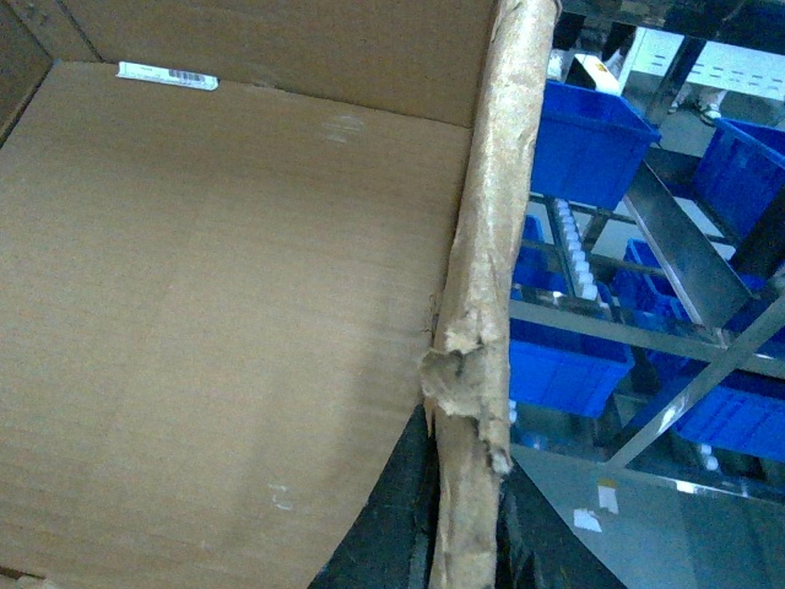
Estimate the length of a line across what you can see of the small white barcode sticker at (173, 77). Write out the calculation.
Real size ≈ 6.8 cm
Endpoints: (118, 69), (218, 84)
Size in the image = sqrt((218 - 118)^2 + (84 - 69)^2) = 101 px
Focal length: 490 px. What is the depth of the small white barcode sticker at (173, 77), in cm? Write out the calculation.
Depth = focal length * real size / size in the image = 490 * 6.8 / 101 = 33.0 cm
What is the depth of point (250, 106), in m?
0.31
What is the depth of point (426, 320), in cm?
26.0
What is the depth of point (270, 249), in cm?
27.6
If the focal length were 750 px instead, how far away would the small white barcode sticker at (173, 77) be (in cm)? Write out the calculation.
Depth = focal length * real size / size in the image = 750 * 6.8 / 101 = 50.5 cm
